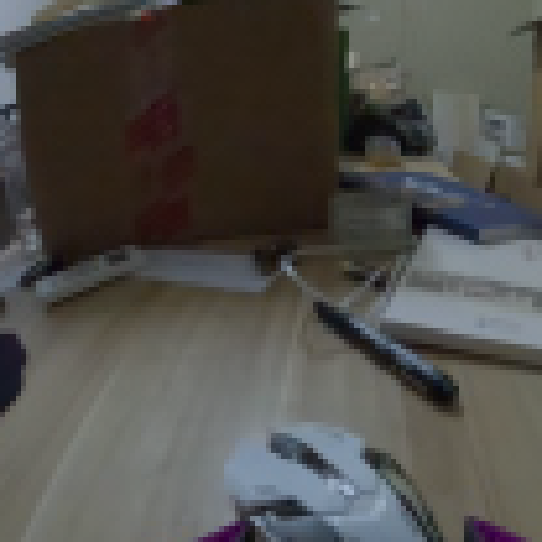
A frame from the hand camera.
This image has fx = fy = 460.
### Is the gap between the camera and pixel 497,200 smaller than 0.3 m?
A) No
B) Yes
A

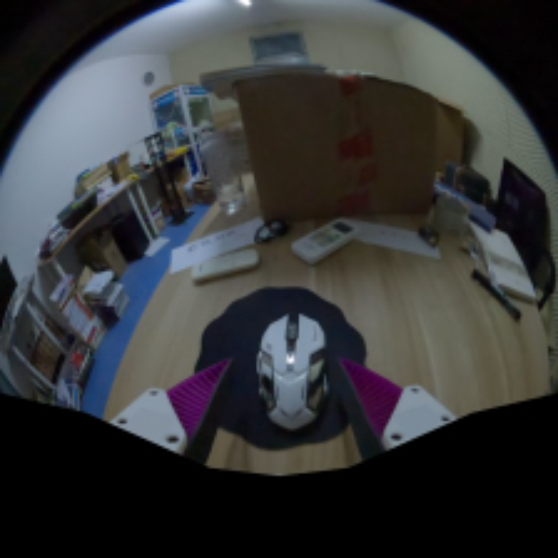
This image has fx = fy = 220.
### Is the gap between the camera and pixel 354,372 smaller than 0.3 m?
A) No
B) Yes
B

